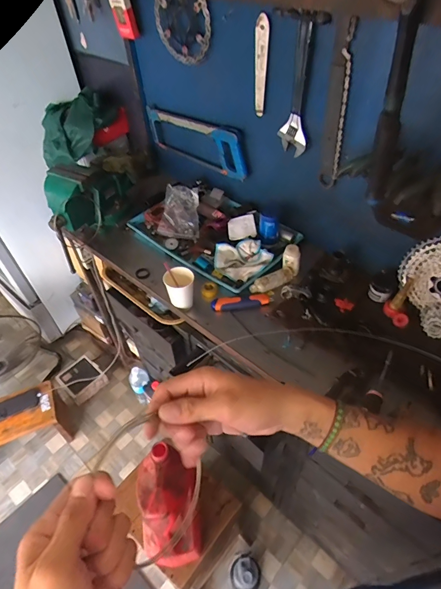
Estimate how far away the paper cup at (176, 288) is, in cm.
86.1
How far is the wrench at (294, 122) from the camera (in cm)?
76.0
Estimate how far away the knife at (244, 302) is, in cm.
88.0
